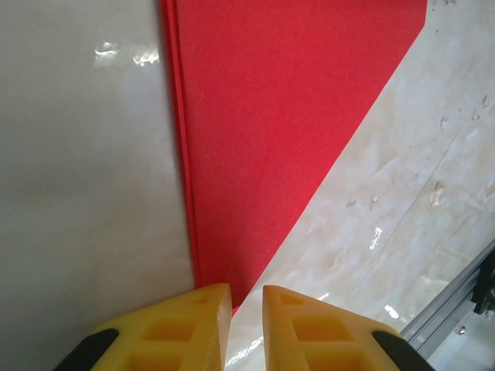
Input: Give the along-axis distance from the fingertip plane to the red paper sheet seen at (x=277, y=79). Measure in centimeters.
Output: 1.5cm
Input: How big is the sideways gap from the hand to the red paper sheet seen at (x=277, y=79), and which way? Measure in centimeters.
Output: Right: 0.8cm
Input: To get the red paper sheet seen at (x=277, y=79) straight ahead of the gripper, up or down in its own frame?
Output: Up
